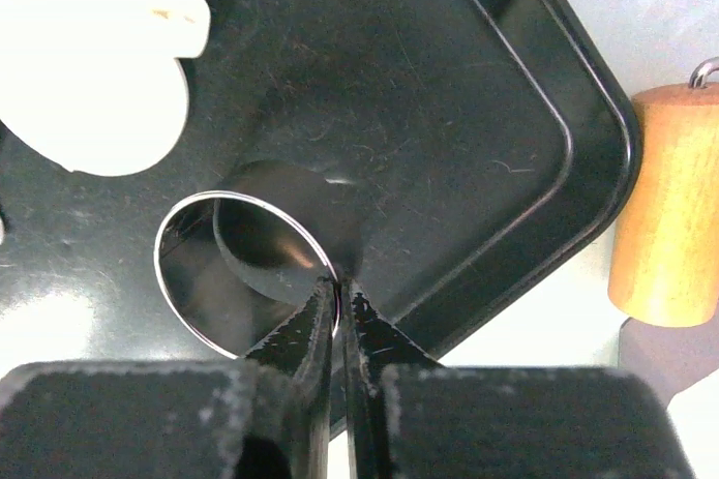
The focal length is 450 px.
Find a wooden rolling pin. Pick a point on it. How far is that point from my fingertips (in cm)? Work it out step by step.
Where the fingertips would meet: at (338, 286), depth ≈ 14.9 cm
Wooden rolling pin: at (689, 197), depth ≈ 16.2 cm
Ahead = object depth − fingertip depth = 16.2 − 14.9 = 1.3 cm
Right of the fingertips ≈ 12.9 cm
Down from the fingertips ≈ -3.1 cm
Straight-line distance = √(ahead² + right² + down²) = √(1.3² + 12.9² + (-3.1)²) = 13.3 cm
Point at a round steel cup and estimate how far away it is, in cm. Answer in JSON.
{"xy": [243, 269], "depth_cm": 18.3}
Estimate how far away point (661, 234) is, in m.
0.173
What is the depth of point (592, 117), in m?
0.170
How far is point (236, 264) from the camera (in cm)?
18.2
